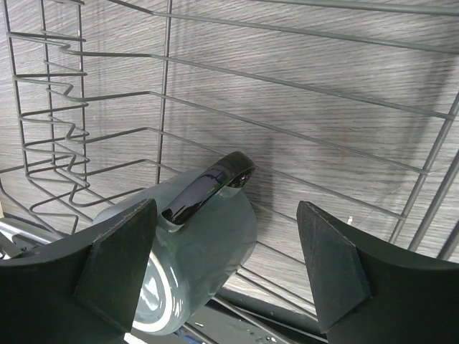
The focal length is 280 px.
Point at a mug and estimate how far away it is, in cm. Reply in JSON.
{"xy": [206, 228], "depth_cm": 16.8}
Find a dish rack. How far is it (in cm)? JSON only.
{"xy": [138, 72], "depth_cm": 26.4}
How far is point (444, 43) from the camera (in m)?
0.15
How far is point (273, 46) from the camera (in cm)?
19.5
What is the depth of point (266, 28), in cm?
19.4
